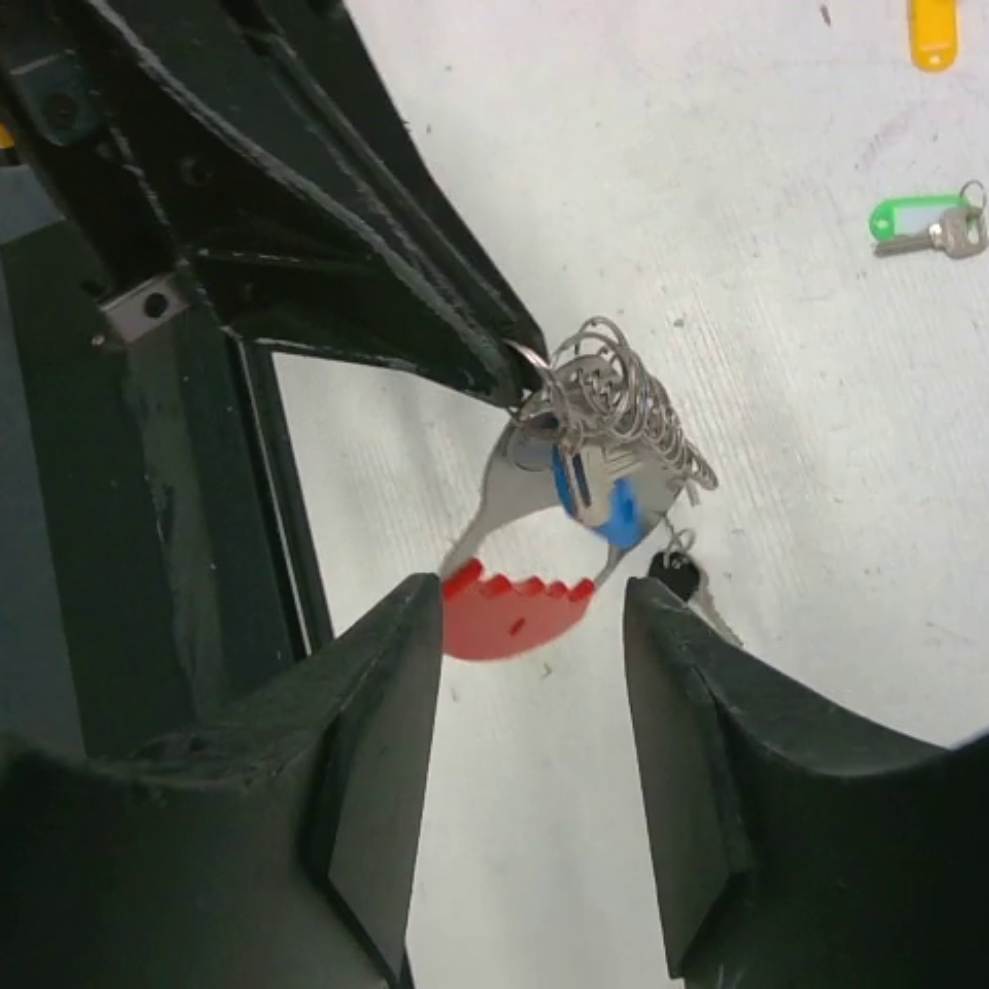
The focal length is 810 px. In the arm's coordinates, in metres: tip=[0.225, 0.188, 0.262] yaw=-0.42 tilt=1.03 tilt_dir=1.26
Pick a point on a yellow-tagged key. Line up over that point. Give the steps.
Yellow-tagged key: pixel (932, 40)
Going straight down, the gripper lands at: (628, 607)
Gap right in the picture ≈ 0.160 m
Gap up in the picture ≈ 0.290 m
Picture right, in the arm's axes = (cos(yaw), sin(yaw)) = (cos(-0.42), sin(-0.42)) = (0.913, -0.408)
Picture up, in the arm's axes = (-sin(yaw), cos(yaw)) = (0.408, 0.913)
Move = gap right × picture right + gap up × picture up = 0.160 × (0.913, -0.408) + 0.290 × (0.408, 0.913) = (0.264, 0.199) m
New position = tip + move = (0.225, 0.188) + (0.264, 0.199) = (0.489, 0.387) m
Length of the move = √(0.264² + 0.199²) = 0.331 m
Already lined up (within 0.02 m)? 0.331 ≥ 0.02, so no
